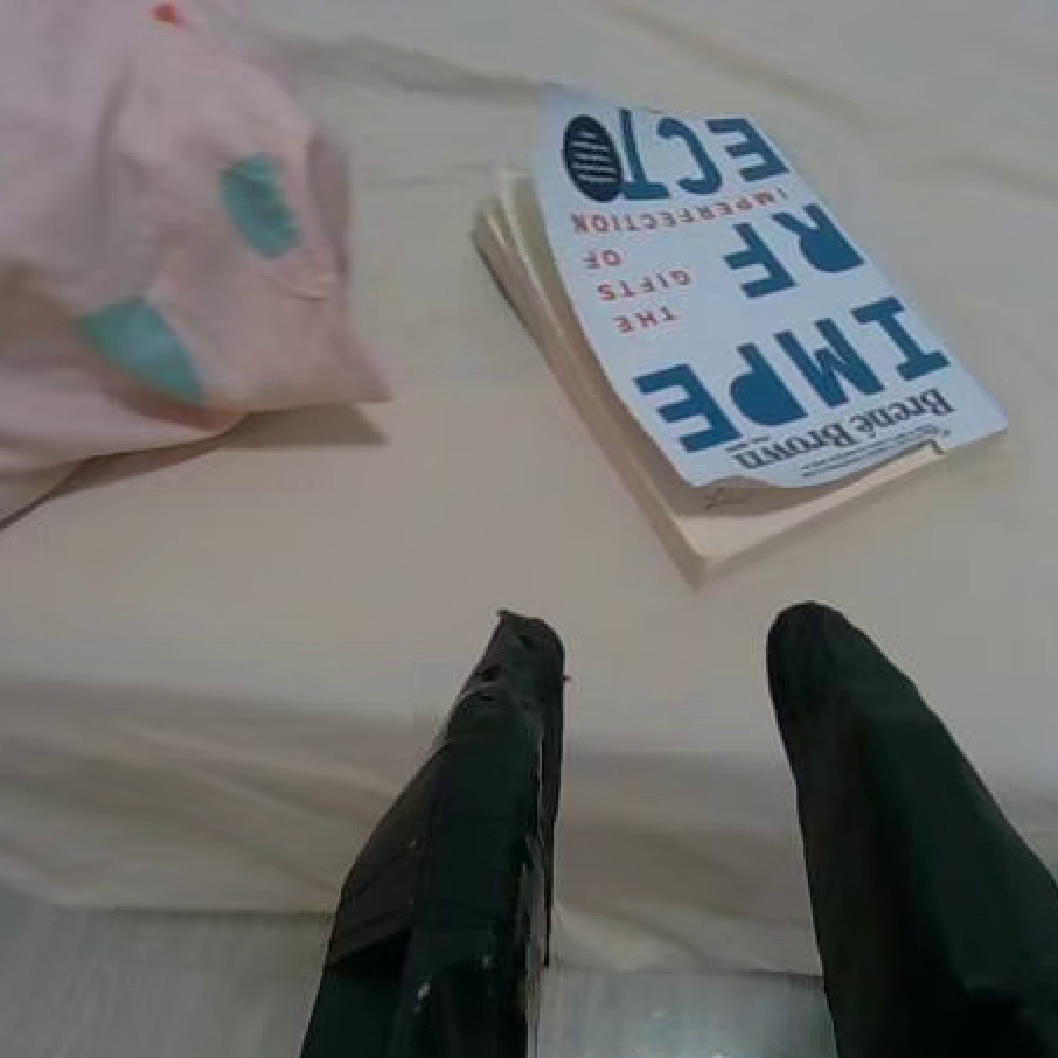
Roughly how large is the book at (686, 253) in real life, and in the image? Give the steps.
Physical size ≈ 19.5 cm
Edge pixels: (580, 91), (847, 500)
Size in pixels = √((847 - 580)² + (500 - 91)²) = 488 px
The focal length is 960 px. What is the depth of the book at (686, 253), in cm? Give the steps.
Depth = focal length · physical size / size in pixels = 960 · 19.5 / 488 = 38.4 cm
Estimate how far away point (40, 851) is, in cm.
42.8
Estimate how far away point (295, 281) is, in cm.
31.6
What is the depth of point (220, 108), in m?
0.30
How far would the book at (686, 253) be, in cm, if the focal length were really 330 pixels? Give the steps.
Depth = focal length · physical size / size in pixels = 330 · 19.5 / 488 = 13.2 cm
